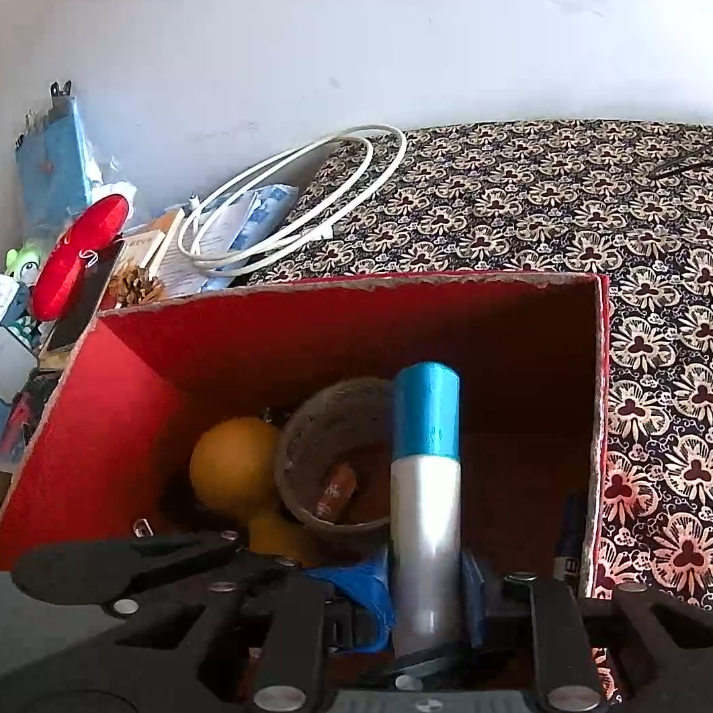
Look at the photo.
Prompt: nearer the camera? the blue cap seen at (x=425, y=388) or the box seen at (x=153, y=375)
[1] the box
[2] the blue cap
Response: 2

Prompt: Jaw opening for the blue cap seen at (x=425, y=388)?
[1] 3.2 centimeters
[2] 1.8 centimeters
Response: 2

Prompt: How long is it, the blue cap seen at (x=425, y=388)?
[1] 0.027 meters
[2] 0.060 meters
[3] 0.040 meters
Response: 1

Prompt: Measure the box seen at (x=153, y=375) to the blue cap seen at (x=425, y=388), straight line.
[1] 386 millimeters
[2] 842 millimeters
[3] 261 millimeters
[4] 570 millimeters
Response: 3

